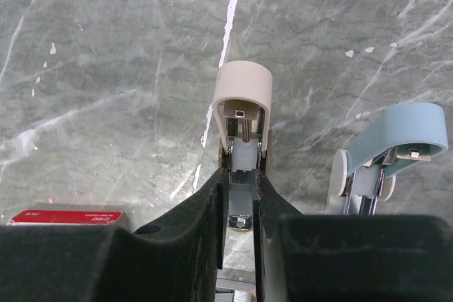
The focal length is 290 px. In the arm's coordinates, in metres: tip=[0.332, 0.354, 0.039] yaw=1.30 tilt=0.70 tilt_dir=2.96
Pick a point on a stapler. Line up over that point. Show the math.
Stapler: pixel (403, 139)
Where the gripper would land: (241, 174)
Offset right in the picture: about 0.062 m
Offset up in the picture: about 0.027 m
Picture right, in the arm's axes = (cos(yaw), sin(yaw)) = (cos(1.30), sin(1.30)) = (0.267, 0.964)
Picture up, in the arm's axes = (-sin(yaw), cos(yaw)) = (-0.964, 0.267)
Move = offset right * picture right + offset up * picture up = 0.062 * (0.267, 0.964) + 0.027 * (-0.964, 0.267) = (-0.009, 0.067) m
New position = tip + move = (0.332, 0.354) + (-0.009, 0.067) = (0.323, 0.421) m
Distance to move = sqrt((-0.009)^2 + 0.067^2) = 0.068 m
Lined up to begin with (within 0.02 m)? 0.068 >= 0.02, so no
